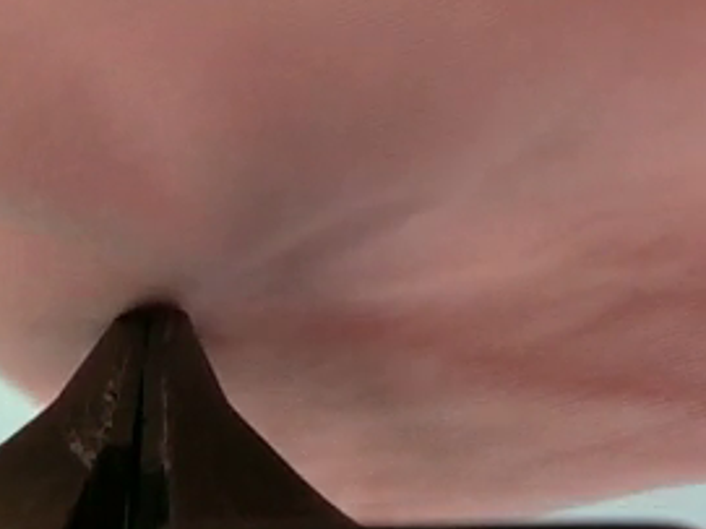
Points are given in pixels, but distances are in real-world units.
(1) How far do you reckon pixel (605,287) is from pixel (394,267)? No need to be exact.
Solution: 3 cm
(2) What's the depth to pixel (405,191)? No need to be exact.
Solution: 14 cm
(3) Report the point-to-point distance between pixel (123,418) and pixel (97,212). No need to be exact.
Solution: 4 cm
(4) Depth estimate for pixel (605,287), please. No need to be exact.
Solution: 16 cm
